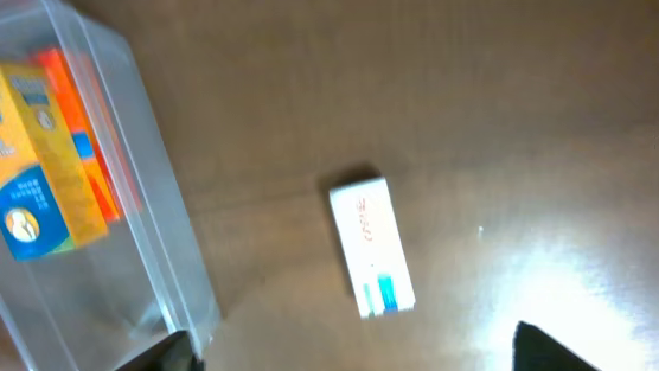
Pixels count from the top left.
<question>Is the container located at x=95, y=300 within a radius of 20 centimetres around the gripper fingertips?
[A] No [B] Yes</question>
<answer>A</answer>
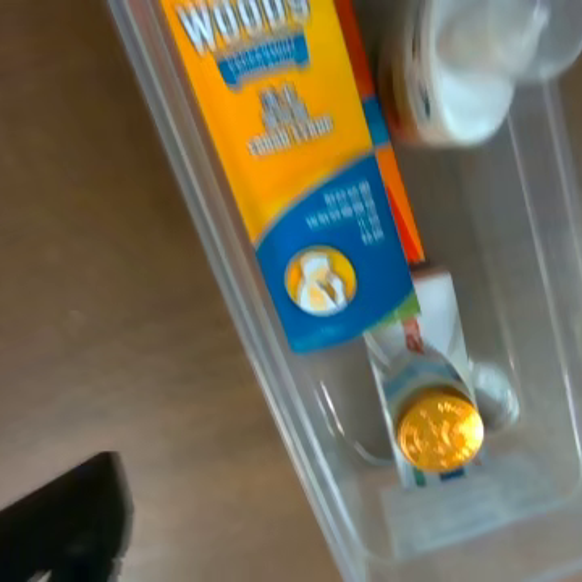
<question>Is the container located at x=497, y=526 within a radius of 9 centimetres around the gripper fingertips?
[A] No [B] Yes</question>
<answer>A</answer>
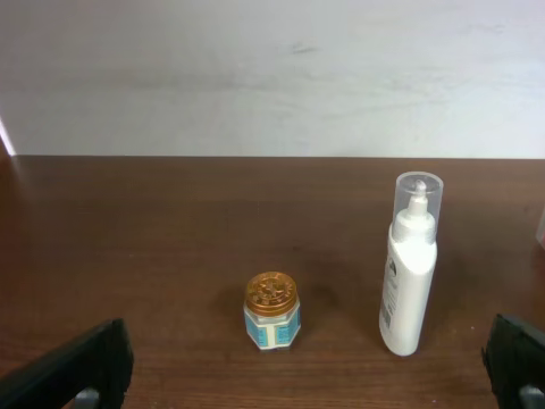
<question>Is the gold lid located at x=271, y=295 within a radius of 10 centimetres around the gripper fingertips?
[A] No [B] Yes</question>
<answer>A</answer>
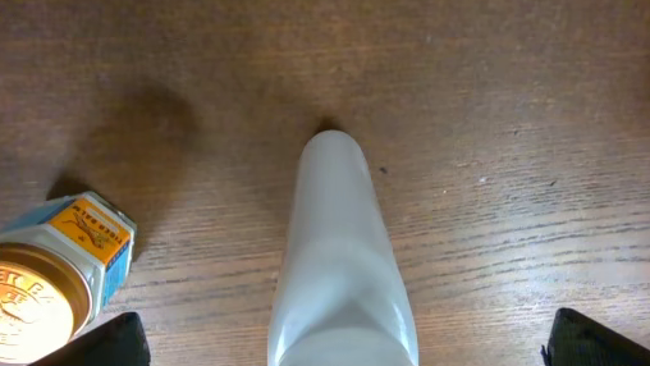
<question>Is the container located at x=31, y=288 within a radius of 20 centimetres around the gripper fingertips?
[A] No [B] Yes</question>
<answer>B</answer>
